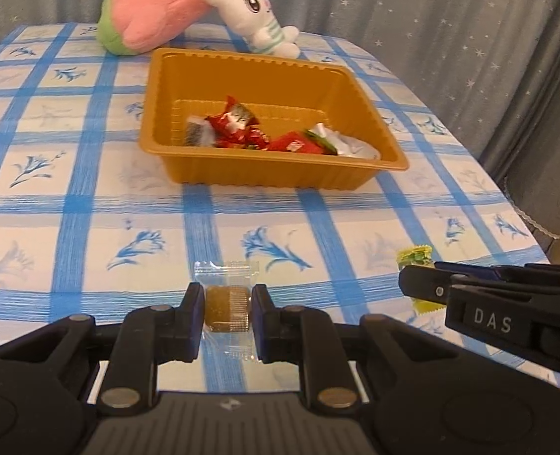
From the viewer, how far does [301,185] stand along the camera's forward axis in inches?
15.49

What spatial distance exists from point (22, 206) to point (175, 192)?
0.500ft

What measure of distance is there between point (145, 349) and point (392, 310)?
281 millimetres

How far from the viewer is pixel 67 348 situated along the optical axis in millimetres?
72

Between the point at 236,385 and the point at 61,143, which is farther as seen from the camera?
the point at 61,143

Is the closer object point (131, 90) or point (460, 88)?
point (131, 90)

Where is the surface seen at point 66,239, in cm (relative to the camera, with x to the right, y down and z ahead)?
(-18.2, 1.3, 28.0)

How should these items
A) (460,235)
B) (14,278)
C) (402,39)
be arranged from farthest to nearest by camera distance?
1. (402,39)
2. (460,235)
3. (14,278)

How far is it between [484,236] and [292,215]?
25.8cm

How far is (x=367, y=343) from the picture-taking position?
0.299 feet

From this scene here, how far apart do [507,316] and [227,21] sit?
0.55 meters

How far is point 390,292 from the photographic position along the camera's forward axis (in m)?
0.33

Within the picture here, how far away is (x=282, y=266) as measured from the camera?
32.4cm

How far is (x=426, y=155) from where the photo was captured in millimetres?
518

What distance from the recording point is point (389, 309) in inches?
12.57

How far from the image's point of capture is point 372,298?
32.3 cm

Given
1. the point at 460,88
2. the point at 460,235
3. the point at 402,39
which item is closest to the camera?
the point at 460,235

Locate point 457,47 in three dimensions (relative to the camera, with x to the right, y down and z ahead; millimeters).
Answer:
(601, -561, 1004)

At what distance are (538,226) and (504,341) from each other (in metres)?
1.43

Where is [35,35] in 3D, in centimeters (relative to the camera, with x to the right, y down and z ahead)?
(-46.7, -37.5, 53.4)

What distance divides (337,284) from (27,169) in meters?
0.33

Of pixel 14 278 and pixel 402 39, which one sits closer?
pixel 14 278

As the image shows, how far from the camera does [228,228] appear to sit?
33.7 cm
